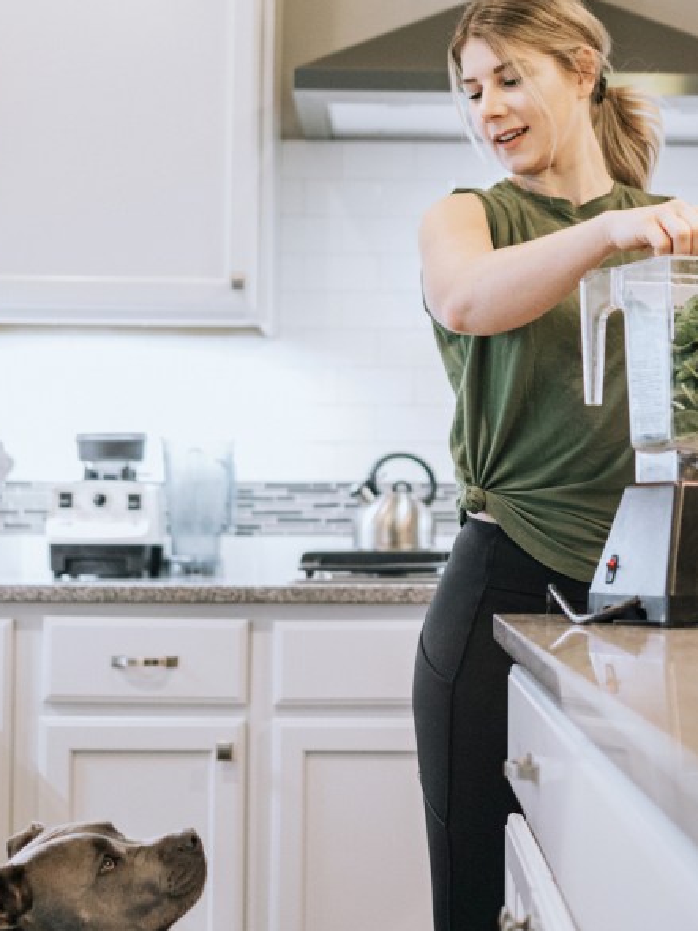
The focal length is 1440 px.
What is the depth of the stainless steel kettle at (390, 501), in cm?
297.5
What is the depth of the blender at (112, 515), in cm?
281.1
